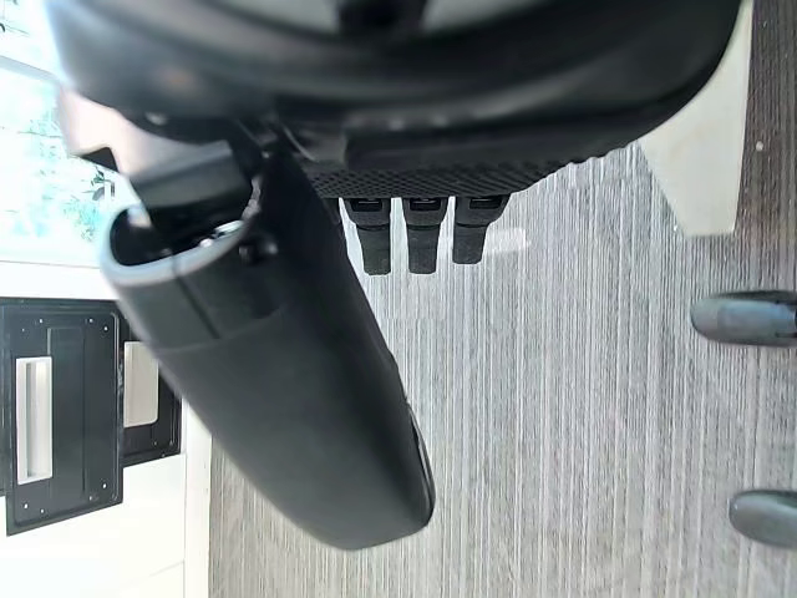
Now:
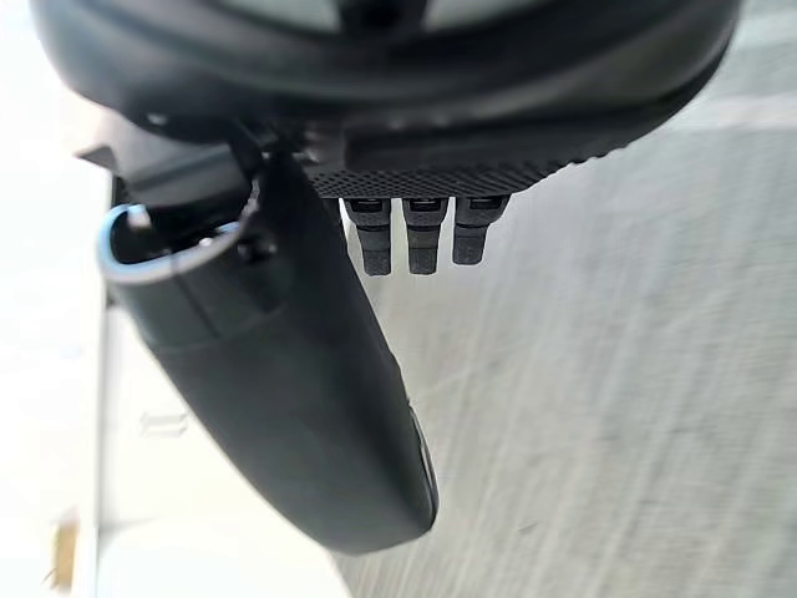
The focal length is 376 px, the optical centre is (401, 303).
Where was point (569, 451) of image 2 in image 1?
hidden
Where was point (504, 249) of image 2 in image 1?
hidden
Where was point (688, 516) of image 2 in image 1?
[497, 547]
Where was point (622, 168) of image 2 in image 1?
[396, 293]
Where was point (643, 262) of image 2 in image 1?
[423, 358]
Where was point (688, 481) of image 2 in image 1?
[489, 518]
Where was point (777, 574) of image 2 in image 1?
[558, 575]
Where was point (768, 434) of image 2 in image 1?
[518, 467]
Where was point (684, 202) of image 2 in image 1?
[434, 313]
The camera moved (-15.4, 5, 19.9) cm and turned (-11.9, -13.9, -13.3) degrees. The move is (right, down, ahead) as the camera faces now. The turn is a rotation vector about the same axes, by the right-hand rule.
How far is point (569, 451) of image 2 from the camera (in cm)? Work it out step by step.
Same point in image 1: hidden, so can't triangulate
Depth ~ 68.5 cm
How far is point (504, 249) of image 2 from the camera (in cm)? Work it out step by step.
Same point in image 1: hidden, so can't triangulate
Depth ~ 82.8 cm
